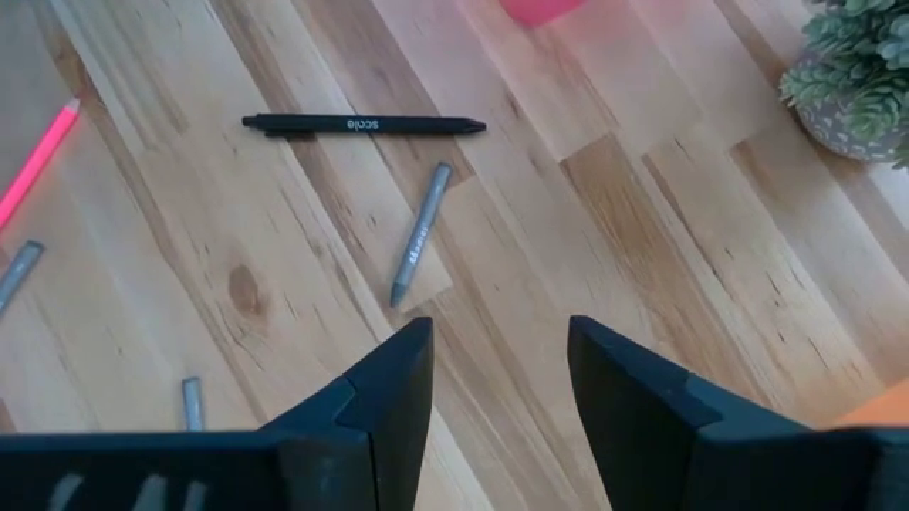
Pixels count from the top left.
Q: Does the black pen at (x=364, y=127) appear on the left or right relative to the tool tip?
A: Left.
Q: How far should the fingers shift up or down, in the wrist frame, to be in line with the black pen at (x=364, y=127)?
A: 3.2 cm up.
Q: How far ahead of your fingertips is the black pen at (x=364, y=127), counting only the way the gripper faces?
A: Around 18.6 cm.
